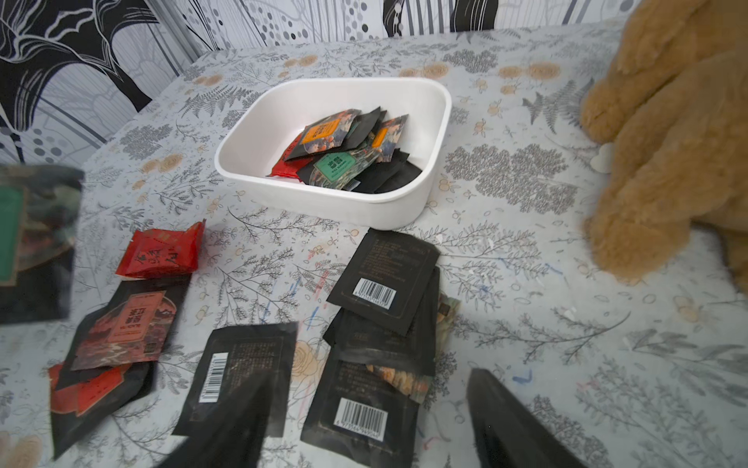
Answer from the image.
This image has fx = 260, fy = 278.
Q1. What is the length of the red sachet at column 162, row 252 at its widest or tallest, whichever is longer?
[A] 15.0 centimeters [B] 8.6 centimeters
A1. [B]

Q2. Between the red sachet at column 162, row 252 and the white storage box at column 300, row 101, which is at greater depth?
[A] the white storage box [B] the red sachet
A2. [A]

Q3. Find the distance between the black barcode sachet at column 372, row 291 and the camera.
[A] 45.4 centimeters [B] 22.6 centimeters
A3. [B]

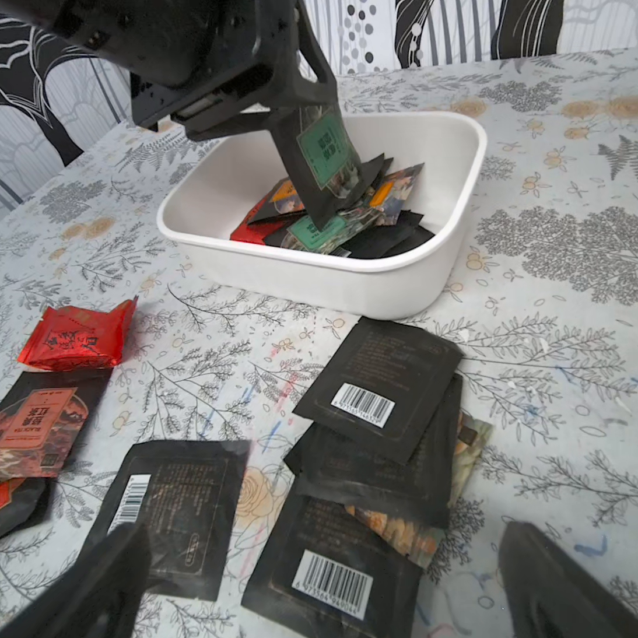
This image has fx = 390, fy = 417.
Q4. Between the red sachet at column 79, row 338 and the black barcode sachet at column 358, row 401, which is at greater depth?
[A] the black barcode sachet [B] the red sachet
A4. [B]

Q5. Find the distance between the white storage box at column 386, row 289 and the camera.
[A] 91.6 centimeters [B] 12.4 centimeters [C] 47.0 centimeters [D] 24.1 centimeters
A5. [D]

